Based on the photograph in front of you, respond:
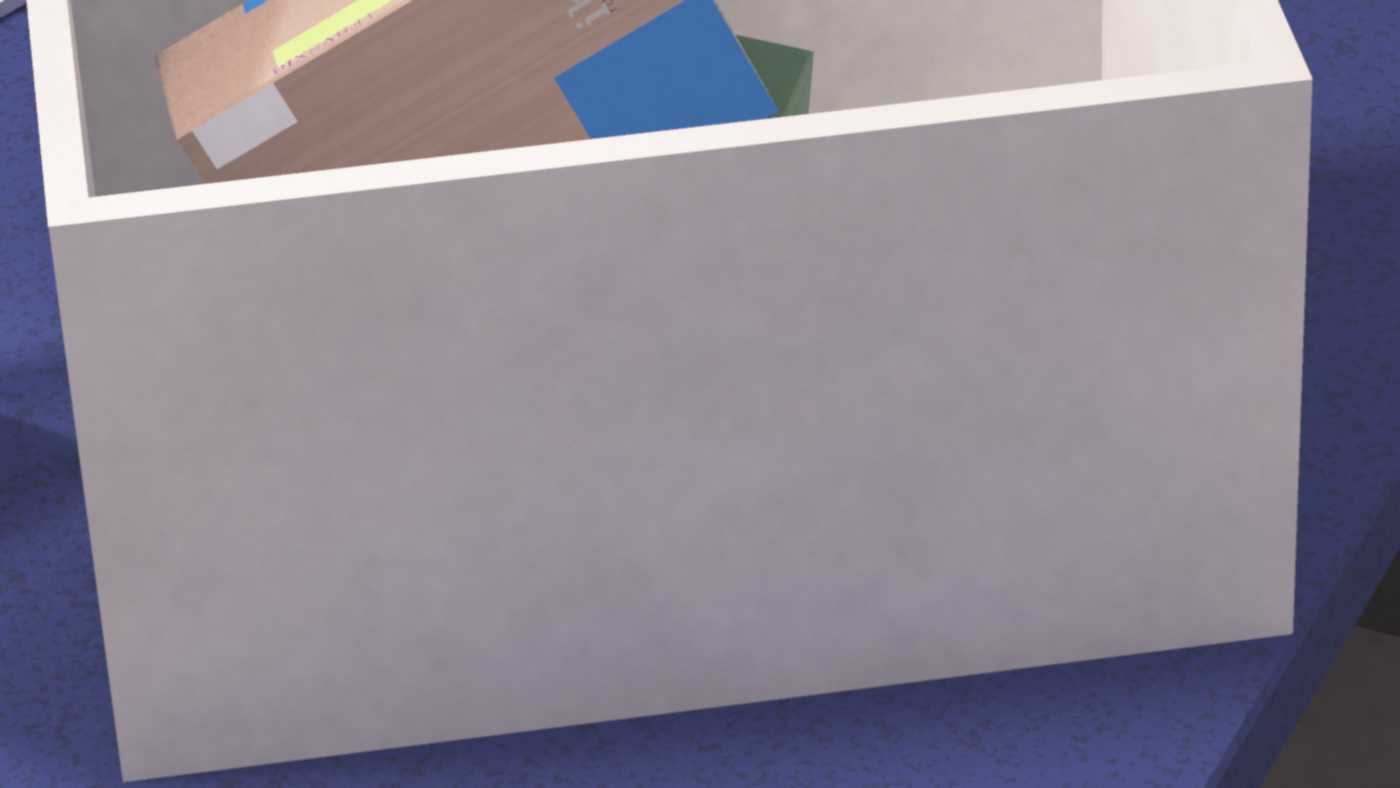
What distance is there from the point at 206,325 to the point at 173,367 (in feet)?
0.046

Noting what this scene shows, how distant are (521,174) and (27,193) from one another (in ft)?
1.111

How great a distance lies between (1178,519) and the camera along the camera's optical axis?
53.48 inches

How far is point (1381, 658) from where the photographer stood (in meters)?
2.336

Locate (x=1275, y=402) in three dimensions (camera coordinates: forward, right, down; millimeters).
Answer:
(1341, 143, 2)

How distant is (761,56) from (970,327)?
130mm

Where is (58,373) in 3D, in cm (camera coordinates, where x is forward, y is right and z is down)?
(149.7, -17.7, -0.6)

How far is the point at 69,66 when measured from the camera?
1.310m

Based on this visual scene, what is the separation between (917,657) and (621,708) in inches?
3.00

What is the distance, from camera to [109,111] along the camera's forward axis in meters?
1.465

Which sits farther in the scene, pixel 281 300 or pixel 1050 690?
pixel 1050 690

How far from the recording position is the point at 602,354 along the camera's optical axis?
1.301m

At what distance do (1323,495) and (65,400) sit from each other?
345 mm

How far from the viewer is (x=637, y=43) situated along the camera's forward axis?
1346 millimetres

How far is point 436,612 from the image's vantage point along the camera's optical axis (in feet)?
4.397

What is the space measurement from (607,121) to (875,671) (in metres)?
0.155

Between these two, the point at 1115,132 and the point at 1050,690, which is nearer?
the point at 1115,132

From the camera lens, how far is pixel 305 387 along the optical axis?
1.294m

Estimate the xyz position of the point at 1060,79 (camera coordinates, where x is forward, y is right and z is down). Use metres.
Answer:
(1.506, 0.100, -0.087)

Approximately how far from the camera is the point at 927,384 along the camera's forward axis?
1321 mm
